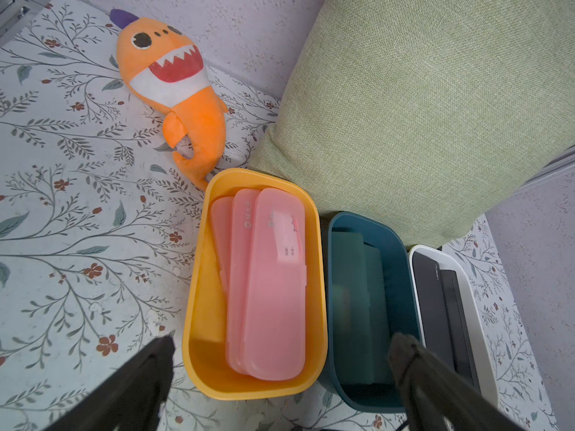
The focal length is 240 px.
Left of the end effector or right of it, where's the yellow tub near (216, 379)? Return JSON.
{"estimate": "left"}
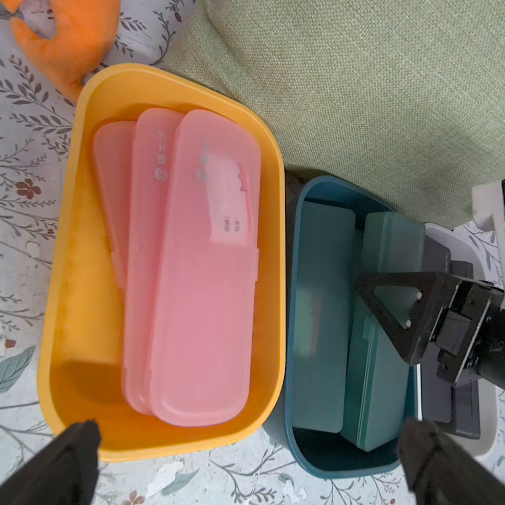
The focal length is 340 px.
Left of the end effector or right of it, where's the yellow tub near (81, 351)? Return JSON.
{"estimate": "left"}
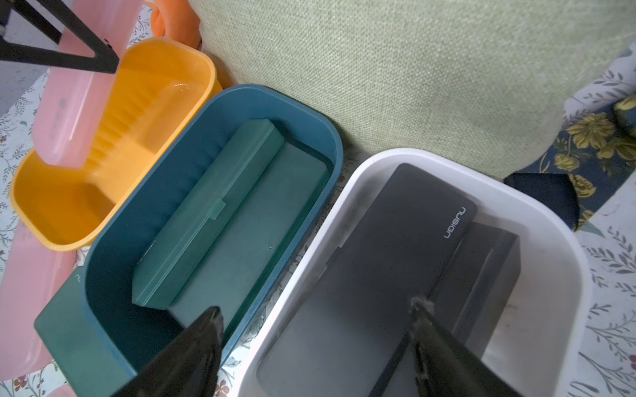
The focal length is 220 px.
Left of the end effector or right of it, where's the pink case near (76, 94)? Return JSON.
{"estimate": "left"}
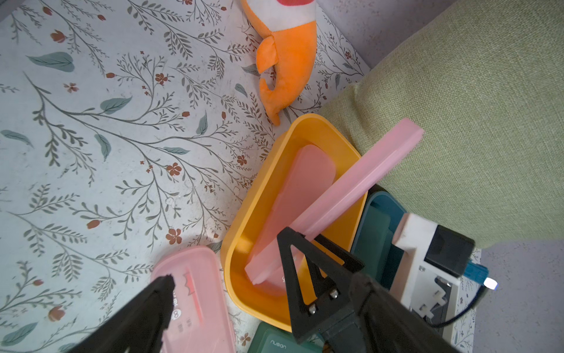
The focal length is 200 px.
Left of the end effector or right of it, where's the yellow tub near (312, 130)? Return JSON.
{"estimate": "right"}
